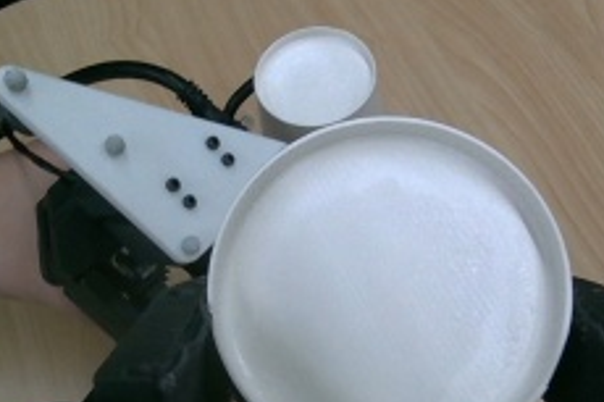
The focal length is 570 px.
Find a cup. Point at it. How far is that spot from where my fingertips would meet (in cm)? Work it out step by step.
Where the fingertips would meet: pixel (382, 319), depth ≈ 11.2 cm
Cup: pixel (316, 69), depth ≈ 25.3 cm
Forward = object depth - fingertip depth = 25.3 - 11.2 = 14.1 cm
Right of the fingertips ≈ -1.8 cm
Down from the fingertips ≈ -10.2 cm
Straight-line distance = √(forward² + right² + down²) = √(14.1² + (-1.8)² + (-10.2)²) = 17.5 cm
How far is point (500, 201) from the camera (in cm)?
9.0
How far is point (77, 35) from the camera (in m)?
0.491
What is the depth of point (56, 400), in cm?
38.2
